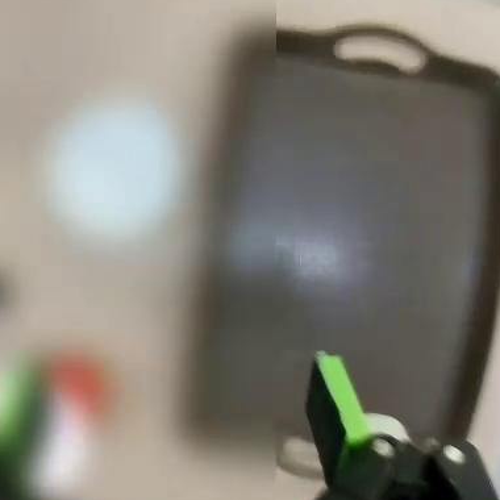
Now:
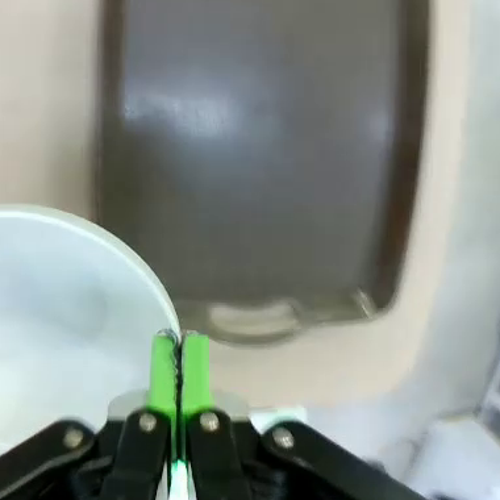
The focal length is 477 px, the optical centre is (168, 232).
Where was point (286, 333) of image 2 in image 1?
hidden
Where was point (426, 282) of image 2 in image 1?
out of view
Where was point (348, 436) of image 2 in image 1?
out of view
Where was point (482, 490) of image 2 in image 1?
out of view
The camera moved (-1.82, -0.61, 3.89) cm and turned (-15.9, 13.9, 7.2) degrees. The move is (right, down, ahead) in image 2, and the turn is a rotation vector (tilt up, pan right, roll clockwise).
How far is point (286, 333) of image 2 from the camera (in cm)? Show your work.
Match in image 1: hidden, so can't triangulate
Depth by eye ≈ 42.0 cm
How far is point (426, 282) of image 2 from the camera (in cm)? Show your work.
Match in image 1: out of view, so can't triangulate
Depth by eye ≈ 46.4 cm
